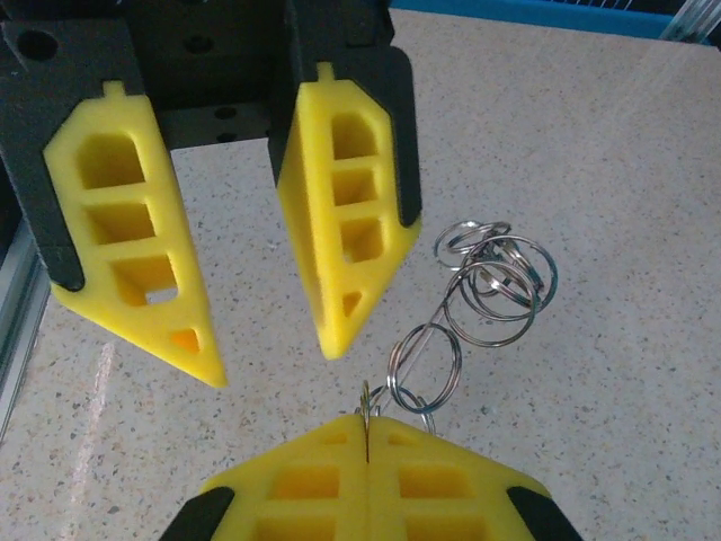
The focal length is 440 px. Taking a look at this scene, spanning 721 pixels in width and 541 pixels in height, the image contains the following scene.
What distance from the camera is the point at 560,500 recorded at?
26.6 centimetres

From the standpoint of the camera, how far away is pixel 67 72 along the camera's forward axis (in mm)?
79

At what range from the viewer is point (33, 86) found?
7.7 cm

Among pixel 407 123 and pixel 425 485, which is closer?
pixel 425 485

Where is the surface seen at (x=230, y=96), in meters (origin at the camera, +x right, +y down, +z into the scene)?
(-0.037, -0.050, 0.123)

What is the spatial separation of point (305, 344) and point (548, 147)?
308mm

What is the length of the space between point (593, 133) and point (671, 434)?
0.30m

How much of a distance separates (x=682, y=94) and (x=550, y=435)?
463 mm

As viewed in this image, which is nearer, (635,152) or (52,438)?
(52,438)

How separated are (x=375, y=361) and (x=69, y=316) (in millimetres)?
197

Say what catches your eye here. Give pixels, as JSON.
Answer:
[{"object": "keyring", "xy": [427, 363]}]

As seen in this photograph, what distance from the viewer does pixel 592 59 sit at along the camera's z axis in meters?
0.52

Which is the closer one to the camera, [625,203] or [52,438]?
[52,438]

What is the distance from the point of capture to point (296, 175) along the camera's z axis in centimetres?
10.6

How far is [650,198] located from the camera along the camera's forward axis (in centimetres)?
41.1

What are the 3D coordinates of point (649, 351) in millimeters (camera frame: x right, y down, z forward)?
(216, 57, 328)

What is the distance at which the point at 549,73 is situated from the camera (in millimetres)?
490

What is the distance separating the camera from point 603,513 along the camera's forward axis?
0.27m
